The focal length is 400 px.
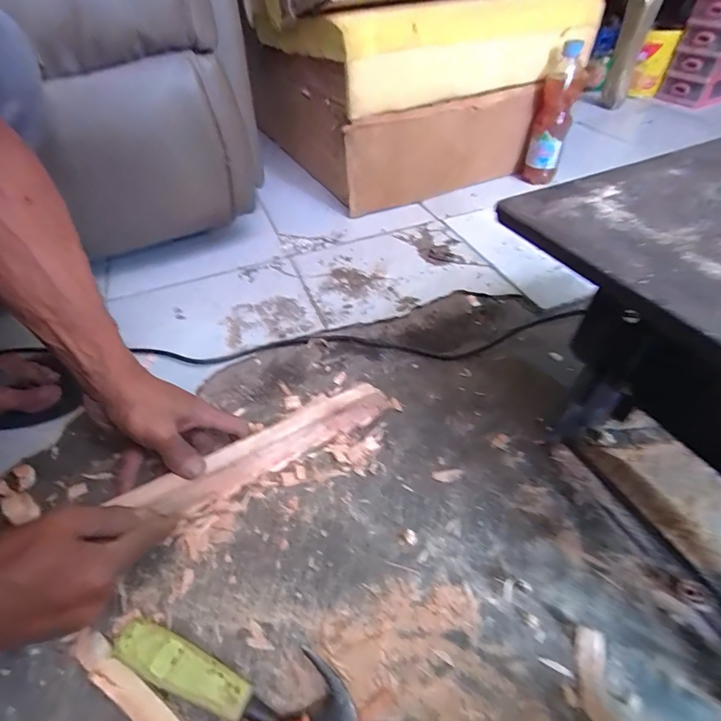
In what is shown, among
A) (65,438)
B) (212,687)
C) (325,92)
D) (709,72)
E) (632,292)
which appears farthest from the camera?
(709,72)

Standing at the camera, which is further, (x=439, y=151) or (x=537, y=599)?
(x=439, y=151)

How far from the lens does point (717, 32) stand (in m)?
1.118

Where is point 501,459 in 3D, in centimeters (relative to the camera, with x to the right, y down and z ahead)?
(15.1, 10.6, 42.6)

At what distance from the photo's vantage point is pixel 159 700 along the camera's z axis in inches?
11.41

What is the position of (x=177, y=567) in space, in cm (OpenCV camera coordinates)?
(-16.5, 18.8, 36.1)

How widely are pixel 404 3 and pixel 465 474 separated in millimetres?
677

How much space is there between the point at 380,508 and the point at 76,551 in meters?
0.247

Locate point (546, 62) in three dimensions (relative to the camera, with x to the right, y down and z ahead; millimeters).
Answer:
(342, -548, 733)

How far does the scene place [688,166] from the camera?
0.346m

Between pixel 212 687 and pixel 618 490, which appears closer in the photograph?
pixel 212 687

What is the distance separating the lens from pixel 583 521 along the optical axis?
1.237ft

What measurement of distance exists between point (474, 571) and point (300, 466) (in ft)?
0.639

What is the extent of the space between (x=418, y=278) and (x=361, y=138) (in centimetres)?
26.0

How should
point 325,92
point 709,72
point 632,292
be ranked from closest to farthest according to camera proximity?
point 632,292 < point 325,92 < point 709,72

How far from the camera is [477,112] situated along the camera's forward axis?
0.711 m

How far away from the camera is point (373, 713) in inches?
11.33

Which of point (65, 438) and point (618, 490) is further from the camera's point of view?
point (65, 438)

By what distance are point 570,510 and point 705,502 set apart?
0.123 m

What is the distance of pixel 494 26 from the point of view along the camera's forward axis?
2.336 ft

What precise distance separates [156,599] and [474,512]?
0.295 meters

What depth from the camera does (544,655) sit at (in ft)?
1.010

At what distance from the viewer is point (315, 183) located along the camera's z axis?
2.874ft
